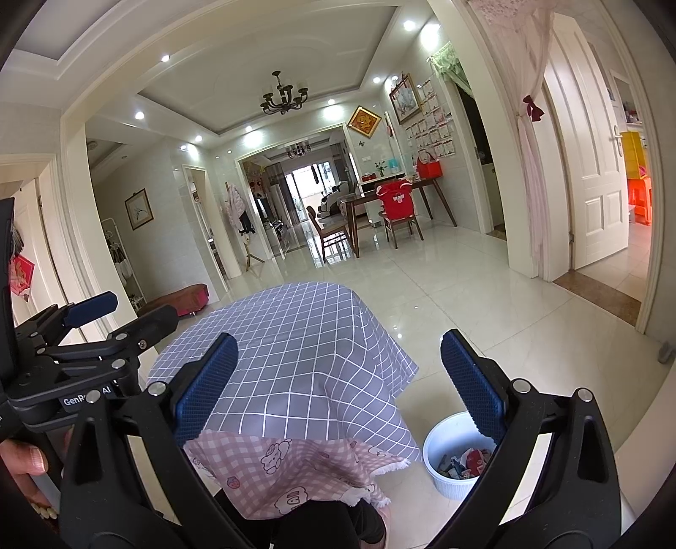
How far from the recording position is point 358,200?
3.25 m

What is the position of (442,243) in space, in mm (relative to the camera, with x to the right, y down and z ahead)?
(1165, -214, 2824)

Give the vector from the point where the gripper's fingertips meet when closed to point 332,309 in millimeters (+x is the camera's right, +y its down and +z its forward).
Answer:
(-21, 72, 468)

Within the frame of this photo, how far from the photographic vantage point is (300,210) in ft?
17.50

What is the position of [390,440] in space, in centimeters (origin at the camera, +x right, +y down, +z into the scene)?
(10.1, 36.5, 43.9)

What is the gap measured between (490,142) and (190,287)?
12.405 feet

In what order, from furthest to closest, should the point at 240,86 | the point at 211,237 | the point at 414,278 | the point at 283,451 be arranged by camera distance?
the point at 211,237 → the point at 240,86 → the point at 414,278 → the point at 283,451

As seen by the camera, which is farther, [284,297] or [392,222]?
[392,222]

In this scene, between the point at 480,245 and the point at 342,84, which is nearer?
the point at 480,245

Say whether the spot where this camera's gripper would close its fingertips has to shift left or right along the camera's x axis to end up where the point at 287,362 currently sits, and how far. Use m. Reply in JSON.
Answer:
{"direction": "left", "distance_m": 0.096}

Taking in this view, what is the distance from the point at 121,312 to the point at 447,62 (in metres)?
3.63

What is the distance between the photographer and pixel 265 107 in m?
3.04

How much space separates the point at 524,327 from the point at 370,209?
3689 mm

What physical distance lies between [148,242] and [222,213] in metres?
1.51

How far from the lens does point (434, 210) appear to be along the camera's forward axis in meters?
3.72

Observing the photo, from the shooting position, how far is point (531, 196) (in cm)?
126.1

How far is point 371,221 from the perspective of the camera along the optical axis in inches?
182.83

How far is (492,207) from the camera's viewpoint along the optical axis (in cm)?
256.7

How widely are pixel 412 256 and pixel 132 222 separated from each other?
387.8 cm

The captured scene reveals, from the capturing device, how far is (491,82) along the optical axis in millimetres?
1126

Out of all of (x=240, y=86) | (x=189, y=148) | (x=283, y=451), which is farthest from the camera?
(x=189, y=148)

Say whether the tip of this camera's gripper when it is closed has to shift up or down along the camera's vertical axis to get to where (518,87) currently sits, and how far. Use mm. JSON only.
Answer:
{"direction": "up", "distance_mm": 1049}

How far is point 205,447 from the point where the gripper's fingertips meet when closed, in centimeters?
33.5

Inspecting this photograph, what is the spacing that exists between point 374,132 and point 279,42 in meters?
2.77

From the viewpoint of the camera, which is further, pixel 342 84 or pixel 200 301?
pixel 342 84

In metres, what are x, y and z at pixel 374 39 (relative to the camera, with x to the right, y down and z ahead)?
(0.409, -2.700, 2.296)

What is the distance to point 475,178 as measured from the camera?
246.6 centimetres
